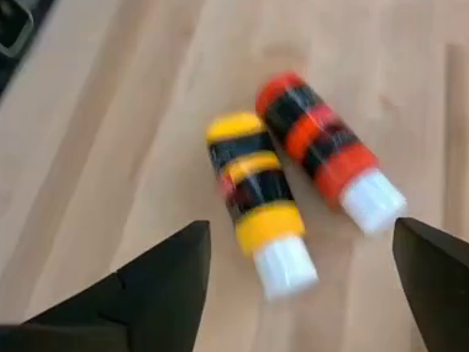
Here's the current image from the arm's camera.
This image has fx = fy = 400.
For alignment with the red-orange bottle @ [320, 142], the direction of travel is right.
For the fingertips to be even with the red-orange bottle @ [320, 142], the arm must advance 10.4 centimeters.
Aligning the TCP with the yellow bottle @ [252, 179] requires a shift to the left.
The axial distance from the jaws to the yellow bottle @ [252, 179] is 9.4 centimeters.
